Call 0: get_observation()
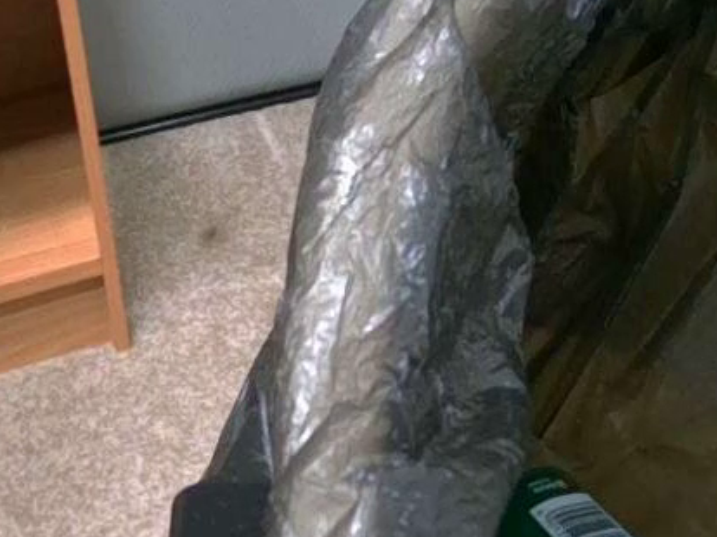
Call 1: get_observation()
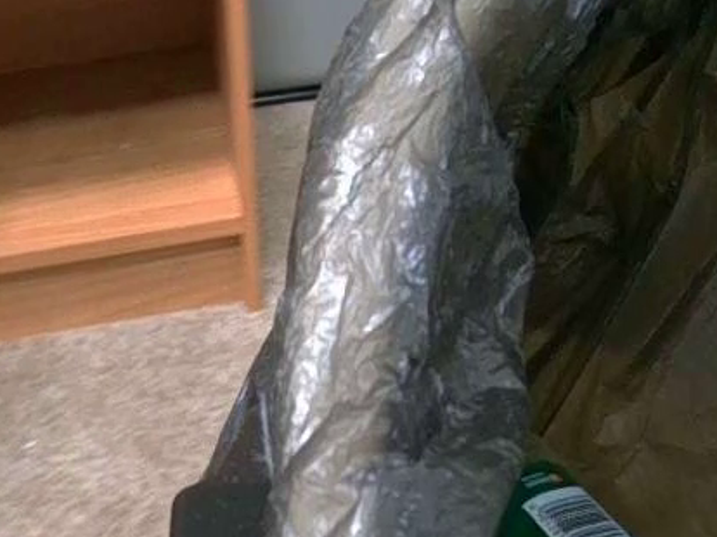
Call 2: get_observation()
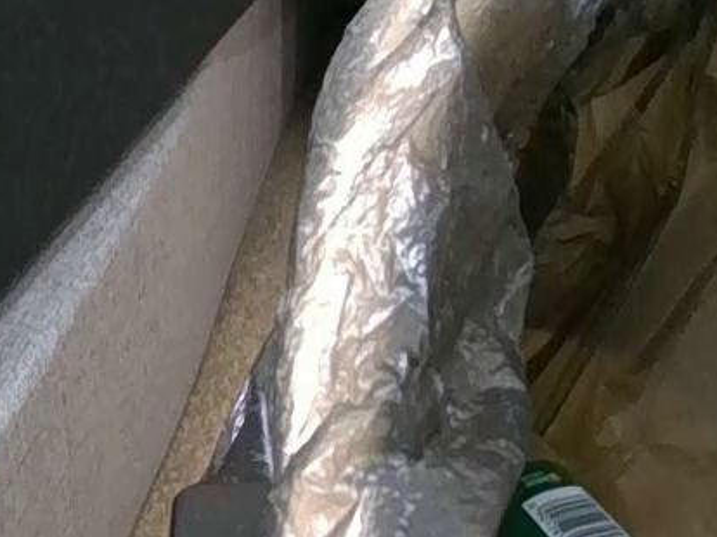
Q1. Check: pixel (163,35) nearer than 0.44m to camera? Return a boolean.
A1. false

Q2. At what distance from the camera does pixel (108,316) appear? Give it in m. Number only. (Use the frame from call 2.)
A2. 0.584

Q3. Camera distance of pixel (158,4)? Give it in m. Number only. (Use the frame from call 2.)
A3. 0.562

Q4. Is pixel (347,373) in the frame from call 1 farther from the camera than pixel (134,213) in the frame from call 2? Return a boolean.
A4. false

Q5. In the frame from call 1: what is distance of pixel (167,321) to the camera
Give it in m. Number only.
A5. 0.731

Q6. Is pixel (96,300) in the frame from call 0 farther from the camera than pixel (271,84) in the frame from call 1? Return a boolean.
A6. false

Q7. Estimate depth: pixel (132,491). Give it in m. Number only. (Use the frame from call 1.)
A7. 0.595

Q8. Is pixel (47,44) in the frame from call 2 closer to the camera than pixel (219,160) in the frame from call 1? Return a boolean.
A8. true

